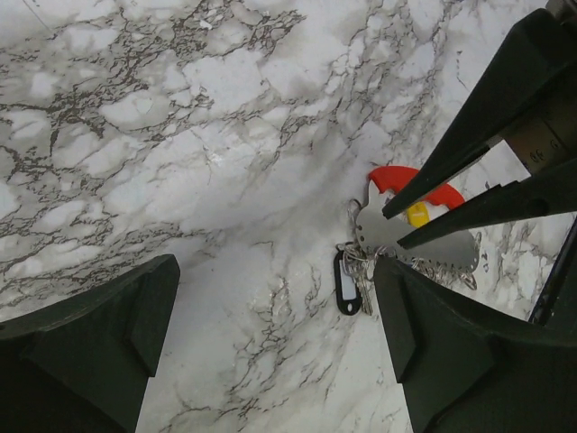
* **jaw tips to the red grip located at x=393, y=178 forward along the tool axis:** 0.14 m
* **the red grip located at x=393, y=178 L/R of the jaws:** right
